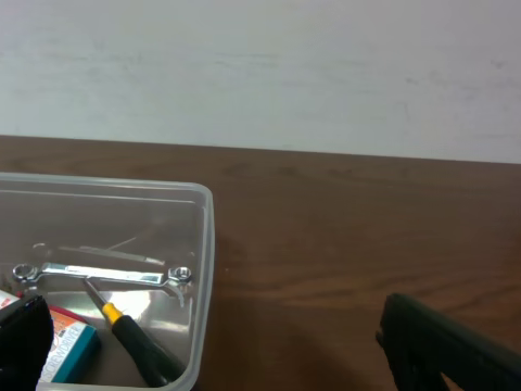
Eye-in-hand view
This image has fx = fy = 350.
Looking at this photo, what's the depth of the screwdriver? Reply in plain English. Close to 24.1 centimetres.
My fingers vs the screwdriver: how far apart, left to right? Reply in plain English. About 3.4 centimetres left, I think.
